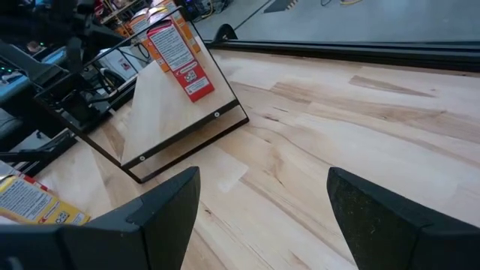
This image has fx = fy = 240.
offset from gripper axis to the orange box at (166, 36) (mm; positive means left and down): (117, -68)
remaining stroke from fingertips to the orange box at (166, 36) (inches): 10.4
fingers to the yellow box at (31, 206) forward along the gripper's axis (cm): 16.7
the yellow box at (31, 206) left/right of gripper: left
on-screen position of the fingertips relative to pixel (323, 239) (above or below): above
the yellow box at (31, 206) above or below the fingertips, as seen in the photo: below
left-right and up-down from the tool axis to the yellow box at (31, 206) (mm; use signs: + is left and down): (290, 141)
